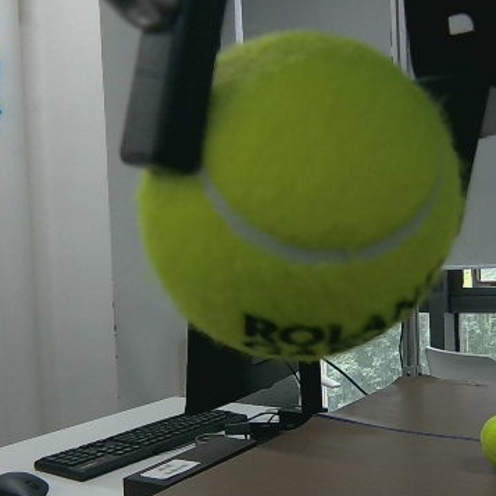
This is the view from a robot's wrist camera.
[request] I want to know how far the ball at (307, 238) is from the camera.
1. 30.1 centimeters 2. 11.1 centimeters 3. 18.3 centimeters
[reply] 2
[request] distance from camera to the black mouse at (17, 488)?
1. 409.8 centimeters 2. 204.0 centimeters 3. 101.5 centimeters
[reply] 3
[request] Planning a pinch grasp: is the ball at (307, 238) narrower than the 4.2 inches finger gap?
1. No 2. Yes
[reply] 2
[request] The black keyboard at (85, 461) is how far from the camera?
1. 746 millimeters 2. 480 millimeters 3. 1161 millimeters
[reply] 3
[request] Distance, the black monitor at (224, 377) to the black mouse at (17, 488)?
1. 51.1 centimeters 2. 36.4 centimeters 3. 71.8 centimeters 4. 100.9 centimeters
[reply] 2
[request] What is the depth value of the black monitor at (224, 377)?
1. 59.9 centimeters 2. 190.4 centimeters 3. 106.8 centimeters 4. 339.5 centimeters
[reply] 3
